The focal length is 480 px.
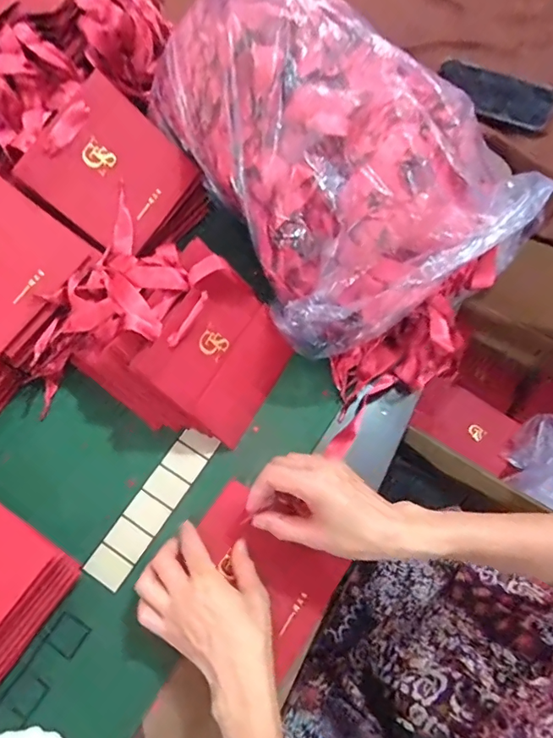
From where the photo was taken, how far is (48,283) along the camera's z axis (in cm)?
46.0

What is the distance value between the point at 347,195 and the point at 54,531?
1.336 ft

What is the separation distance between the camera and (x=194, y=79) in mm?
507

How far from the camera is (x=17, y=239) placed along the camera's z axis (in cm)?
45.8

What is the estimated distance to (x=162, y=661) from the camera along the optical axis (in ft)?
1.346

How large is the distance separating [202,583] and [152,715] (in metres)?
0.142

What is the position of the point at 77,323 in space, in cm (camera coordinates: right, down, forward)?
(-19.4, -4.3, 45.7)

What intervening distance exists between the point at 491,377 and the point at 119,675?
835 millimetres

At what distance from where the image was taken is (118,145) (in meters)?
0.513

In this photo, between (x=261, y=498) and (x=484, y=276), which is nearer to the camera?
(x=261, y=498)

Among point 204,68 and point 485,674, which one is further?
point 204,68

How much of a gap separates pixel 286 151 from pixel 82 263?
226 mm

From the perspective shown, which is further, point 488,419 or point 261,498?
point 488,419

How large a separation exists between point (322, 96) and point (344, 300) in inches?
6.96

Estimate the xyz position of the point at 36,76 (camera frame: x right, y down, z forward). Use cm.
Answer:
(-26.9, -32.4, 54.5)

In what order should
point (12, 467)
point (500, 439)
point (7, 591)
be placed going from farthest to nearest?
1. point (500, 439)
2. point (12, 467)
3. point (7, 591)

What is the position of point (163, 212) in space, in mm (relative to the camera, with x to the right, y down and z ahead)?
(-125, -169, 532)

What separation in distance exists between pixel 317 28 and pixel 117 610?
0.572 metres

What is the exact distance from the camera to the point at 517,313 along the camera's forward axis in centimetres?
91.4

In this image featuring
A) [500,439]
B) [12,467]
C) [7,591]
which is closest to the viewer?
[7,591]

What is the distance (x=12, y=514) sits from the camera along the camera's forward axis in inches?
16.42

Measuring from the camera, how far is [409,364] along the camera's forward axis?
506mm

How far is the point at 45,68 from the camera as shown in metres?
0.548
